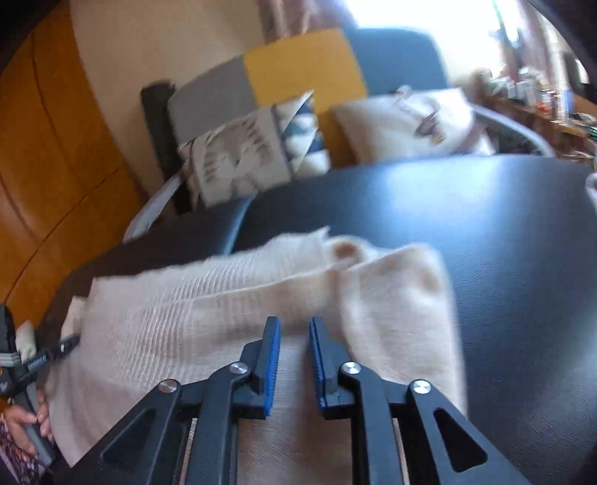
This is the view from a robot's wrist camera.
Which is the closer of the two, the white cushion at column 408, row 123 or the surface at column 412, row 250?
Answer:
The surface at column 412, row 250
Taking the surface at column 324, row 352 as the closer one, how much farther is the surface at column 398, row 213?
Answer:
5.6 inches
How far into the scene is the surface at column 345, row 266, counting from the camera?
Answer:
5.7 inches
